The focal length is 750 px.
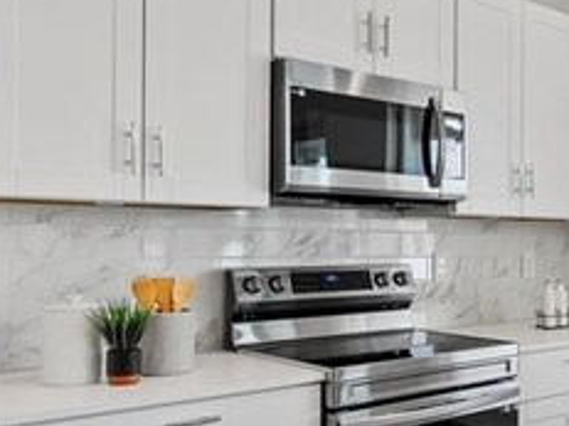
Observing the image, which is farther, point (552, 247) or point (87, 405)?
point (552, 247)

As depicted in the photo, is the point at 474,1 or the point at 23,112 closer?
the point at 23,112

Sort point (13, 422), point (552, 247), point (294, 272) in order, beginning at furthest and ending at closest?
point (552, 247) → point (294, 272) → point (13, 422)

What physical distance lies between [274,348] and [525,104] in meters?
1.46

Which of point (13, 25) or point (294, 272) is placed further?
point (294, 272)

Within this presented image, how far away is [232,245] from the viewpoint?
2.68m

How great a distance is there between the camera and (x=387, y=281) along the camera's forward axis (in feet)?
9.68

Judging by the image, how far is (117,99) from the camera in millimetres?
2211

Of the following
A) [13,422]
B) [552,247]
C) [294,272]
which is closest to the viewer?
[13,422]

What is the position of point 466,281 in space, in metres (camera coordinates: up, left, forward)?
(-0.31, -0.81, 3.26)

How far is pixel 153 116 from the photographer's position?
2.25m

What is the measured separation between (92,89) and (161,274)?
64 cm

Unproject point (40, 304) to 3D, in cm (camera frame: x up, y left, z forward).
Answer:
(-26, 65, 236)

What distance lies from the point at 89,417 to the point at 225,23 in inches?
47.0

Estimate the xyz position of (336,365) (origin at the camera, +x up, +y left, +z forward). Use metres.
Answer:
(-0.43, -0.15, 2.15)

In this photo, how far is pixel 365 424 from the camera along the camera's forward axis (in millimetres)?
2125

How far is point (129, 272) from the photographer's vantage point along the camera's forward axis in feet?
8.19

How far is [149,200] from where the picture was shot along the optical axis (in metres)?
2.25

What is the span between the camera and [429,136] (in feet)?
8.83

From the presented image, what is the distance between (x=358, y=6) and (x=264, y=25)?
1.23 ft

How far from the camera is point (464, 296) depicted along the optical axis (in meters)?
3.25

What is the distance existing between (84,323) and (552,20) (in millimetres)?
2282

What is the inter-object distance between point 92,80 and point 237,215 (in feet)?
2.31
